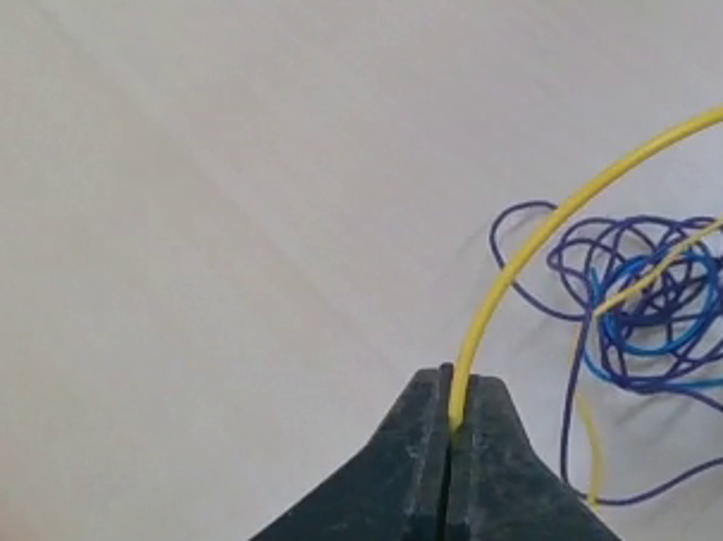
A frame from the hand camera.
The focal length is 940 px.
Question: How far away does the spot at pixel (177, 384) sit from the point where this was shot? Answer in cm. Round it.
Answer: ~36 cm

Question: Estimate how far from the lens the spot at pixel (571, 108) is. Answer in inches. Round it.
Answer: ~13 in

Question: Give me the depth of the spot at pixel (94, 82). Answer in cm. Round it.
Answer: ~40 cm

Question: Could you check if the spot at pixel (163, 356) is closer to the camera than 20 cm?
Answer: no

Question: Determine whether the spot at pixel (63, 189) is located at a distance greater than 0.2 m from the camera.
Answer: yes

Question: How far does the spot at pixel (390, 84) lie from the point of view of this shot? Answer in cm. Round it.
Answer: ~36 cm

